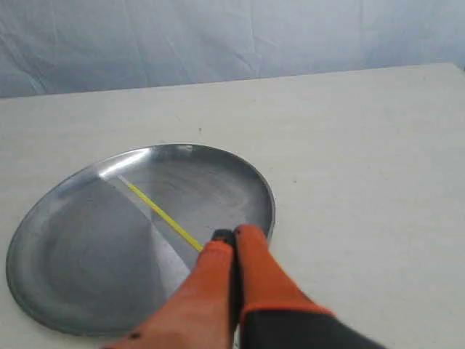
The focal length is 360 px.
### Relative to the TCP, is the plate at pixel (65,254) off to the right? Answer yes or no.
no

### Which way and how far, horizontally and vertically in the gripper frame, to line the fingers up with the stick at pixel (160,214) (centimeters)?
7.5 left, then 11.4 down

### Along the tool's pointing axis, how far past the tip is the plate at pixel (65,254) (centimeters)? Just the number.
19.5

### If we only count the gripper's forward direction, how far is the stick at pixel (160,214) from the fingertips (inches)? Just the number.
9.4

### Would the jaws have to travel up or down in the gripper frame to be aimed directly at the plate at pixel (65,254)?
down

